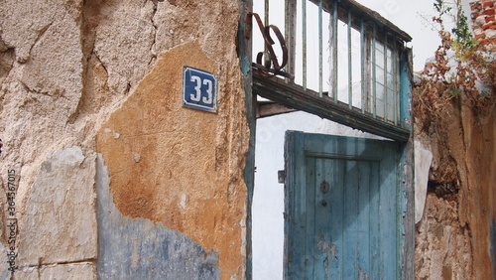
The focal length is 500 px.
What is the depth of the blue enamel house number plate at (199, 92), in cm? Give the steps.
Endpoints: (199, 69), (199, 110)
Real size ≈ 15.4 cm
Size in pixels = 110 - 69 = 41 px
Distance from the camera = focal length × real size / size in pixels = 500 × 15.4 / 41 = 187.8 cm
